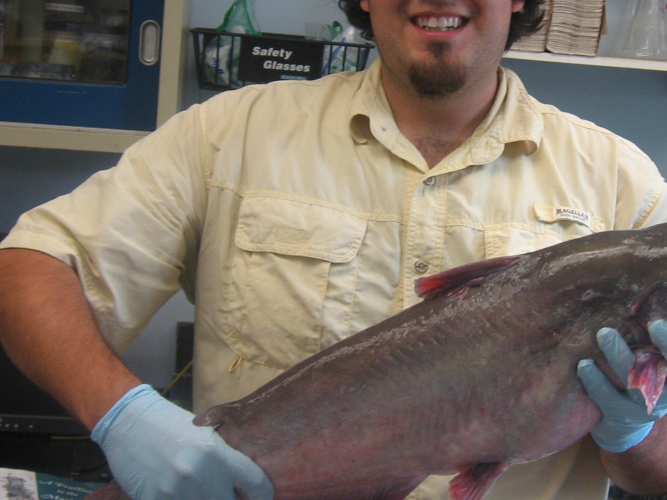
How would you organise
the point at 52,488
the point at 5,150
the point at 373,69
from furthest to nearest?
1. the point at 5,150
2. the point at 52,488
3. the point at 373,69

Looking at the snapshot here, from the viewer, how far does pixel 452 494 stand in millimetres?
1161

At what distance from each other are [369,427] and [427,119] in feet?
1.97

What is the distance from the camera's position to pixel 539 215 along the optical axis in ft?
4.82

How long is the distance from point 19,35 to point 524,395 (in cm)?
200

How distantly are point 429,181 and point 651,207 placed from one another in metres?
0.38

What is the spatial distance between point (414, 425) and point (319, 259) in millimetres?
403

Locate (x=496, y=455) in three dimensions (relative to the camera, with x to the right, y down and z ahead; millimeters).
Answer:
(202, 255, 1148)

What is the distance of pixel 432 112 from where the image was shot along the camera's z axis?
153cm

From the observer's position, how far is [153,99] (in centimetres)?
250

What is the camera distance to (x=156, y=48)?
97.6 inches

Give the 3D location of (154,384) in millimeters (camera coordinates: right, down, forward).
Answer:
(-526, 399, 2852)

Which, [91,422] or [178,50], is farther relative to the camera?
[178,50]

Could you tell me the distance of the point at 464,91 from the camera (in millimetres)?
1489

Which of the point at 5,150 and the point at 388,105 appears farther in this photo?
the point at 5,150

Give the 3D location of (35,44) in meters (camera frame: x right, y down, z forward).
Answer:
(-0.82, -0.57, 2.63)

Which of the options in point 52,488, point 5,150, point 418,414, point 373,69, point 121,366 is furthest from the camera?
point 5,150

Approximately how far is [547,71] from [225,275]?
5.42 feet

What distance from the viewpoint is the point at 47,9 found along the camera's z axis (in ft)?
8.60

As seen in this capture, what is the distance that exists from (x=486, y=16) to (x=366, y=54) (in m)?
1.18

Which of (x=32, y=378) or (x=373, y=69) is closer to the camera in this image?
(x=32, y=378)

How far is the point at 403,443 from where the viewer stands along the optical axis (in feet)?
3.74

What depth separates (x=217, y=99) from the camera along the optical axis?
1599 millimetres
